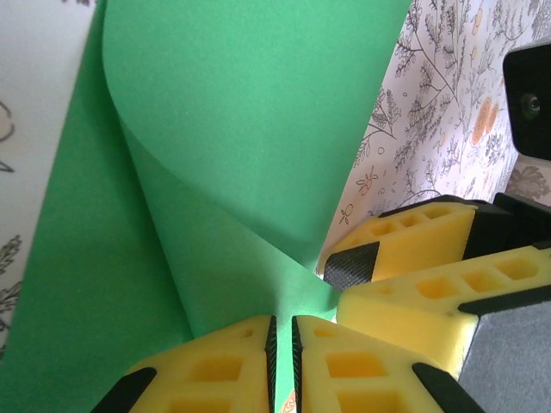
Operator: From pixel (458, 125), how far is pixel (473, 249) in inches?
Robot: 4.9 in
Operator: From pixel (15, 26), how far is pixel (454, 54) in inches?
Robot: 7.7 in
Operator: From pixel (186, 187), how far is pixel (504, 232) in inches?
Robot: 5.1 in
